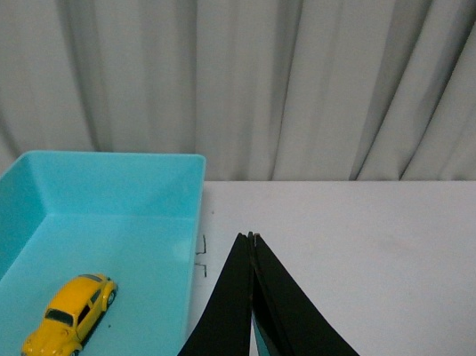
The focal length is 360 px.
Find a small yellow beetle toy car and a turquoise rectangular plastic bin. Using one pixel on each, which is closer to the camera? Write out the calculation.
Small yellow beetle toy car: at (74, 311), depth ≈ 32.5 cm
Turquoise rectangular plastic bin: at (66, 214), depth ≈ 51.2 cm
Comparison: 32.5 < 51.2
Answer: small yellow beetle toy car
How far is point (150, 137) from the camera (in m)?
0.542
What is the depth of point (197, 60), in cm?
47.3
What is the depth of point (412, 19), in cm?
45.5
